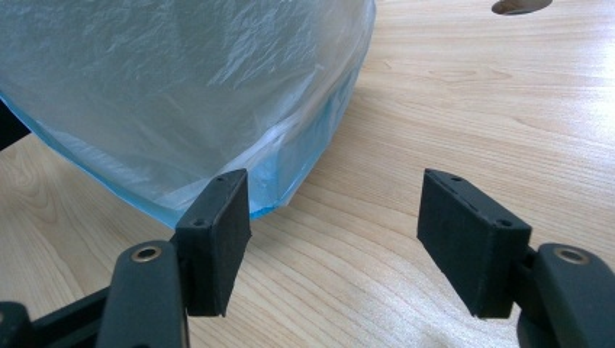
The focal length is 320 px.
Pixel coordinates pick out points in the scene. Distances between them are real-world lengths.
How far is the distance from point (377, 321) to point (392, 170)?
0.311 feet

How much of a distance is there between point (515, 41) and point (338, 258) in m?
0.245

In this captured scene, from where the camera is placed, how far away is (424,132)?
218mm

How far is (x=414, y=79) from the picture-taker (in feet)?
0.882

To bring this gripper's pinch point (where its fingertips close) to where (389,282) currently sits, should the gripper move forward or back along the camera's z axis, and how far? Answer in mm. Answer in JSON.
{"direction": "forward", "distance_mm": 38}

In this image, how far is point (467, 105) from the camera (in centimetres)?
22.5

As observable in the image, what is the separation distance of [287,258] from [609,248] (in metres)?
0.146

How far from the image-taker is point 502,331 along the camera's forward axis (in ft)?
0.403

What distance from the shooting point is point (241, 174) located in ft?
0.344

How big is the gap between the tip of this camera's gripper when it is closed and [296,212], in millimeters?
90

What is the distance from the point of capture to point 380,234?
0.171 meters

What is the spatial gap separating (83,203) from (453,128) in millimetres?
317

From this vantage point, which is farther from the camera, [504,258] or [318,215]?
[318,215]

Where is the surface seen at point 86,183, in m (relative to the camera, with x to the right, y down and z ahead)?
(-0.220, 0.009, 0.312)

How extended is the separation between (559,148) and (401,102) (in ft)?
0.359

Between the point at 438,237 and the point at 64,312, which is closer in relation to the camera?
the point at 64,312

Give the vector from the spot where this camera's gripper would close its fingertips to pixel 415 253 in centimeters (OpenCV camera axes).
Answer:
(4.6, 3.1, 4.5)

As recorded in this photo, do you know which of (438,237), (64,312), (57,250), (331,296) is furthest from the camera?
(57,250)

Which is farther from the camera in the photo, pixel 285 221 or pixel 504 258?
pixel 285 221

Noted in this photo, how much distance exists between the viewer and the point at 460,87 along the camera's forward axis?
24.2cm

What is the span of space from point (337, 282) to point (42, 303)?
7.92 inches

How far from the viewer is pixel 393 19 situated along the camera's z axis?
0.373 metres

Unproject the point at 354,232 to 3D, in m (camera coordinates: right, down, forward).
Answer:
(0.027, 0.032, 0.176)

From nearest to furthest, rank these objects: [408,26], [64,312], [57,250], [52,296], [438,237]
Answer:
[64,312] → [438,237] → [52,296] → [57,250] → [408,26]

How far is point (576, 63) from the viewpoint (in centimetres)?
22.2

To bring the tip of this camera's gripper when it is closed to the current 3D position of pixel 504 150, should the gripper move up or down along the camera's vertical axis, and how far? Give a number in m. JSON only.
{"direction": "up", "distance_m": 0.023}

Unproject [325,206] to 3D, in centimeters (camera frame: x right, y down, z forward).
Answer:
(1.2, 2.0, 19.7)
